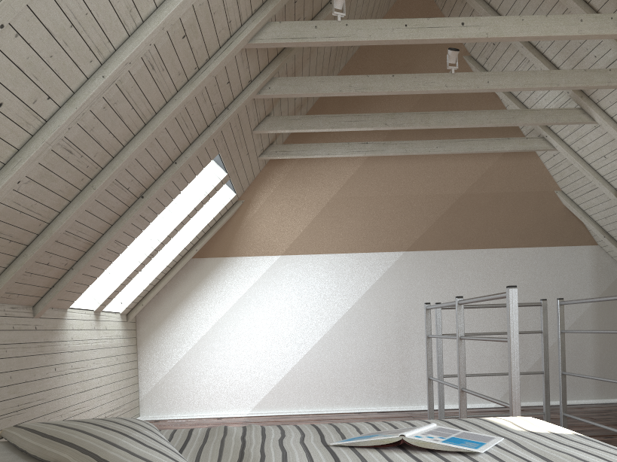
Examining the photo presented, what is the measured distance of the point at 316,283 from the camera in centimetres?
537

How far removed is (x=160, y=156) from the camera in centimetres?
315

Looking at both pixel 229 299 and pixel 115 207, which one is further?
pixel 229 299

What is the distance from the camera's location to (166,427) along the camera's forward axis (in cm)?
474

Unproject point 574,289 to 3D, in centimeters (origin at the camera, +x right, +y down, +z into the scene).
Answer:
(217, 48, 541)

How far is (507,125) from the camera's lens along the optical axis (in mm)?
4134

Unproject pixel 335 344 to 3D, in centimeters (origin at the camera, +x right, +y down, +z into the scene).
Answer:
(22, 91, 530)

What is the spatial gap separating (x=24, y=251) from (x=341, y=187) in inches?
113

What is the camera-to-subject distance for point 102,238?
3.28 m

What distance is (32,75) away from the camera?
6.24 ft

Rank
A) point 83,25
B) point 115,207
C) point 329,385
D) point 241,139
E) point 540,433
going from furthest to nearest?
point 329,385 → point 241,139 → point 115,207 → point 83,25 → point 540,433

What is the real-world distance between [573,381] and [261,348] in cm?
257

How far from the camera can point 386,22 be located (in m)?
2.91

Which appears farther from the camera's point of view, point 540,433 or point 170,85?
point 170,85

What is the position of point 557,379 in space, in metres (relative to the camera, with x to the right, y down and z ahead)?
(2.04, 1.21, 5.30)

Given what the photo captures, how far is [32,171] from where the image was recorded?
2273mm

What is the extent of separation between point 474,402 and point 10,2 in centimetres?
461

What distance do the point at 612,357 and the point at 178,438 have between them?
481 cm

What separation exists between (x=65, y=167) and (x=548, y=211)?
398cm

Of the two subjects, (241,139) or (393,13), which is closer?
(241,139)

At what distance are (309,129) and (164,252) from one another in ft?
5.04

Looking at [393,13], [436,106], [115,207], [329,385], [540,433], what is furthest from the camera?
[329,385]

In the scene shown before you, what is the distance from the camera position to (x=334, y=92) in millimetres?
3490
